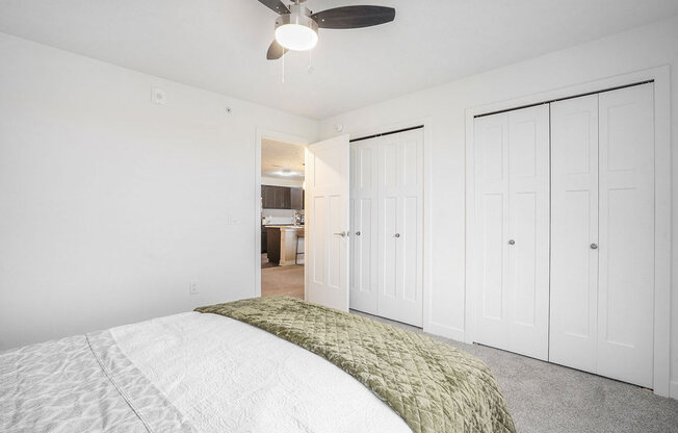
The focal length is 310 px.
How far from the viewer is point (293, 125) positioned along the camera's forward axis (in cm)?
394

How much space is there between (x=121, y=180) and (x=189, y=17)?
1478 millimetres

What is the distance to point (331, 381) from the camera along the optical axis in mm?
1012

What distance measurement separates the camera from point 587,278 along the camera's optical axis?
234cm

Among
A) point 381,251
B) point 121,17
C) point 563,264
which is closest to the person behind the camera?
point 121,17

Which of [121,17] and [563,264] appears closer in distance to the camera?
[121,17]

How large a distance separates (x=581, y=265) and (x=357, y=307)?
233 cm

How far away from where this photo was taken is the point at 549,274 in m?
2.50

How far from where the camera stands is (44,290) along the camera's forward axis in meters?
2.33

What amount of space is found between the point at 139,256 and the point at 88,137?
41.3 inches

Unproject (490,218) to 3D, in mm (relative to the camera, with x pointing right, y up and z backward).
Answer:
(1362, -14, -2795)

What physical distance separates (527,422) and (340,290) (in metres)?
2.14

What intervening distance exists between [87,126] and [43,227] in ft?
2.78

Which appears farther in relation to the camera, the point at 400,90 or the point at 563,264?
the point at 400,90

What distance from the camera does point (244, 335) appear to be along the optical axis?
1.41m

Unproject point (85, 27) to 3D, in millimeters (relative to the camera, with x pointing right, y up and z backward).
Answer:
(-1745, 1301, -2139)

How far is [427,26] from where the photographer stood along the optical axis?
212 cm

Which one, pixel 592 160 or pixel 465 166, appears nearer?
pixel 592 160

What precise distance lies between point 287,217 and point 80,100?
25.9 feet

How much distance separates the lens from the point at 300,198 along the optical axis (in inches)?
413

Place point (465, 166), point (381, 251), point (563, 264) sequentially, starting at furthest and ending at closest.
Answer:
1. point (381, 251)
2. point (465, 166)
3. point (563, 264)

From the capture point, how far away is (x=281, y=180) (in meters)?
10.1

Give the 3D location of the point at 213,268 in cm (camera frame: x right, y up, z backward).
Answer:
(-129, -53, -321)
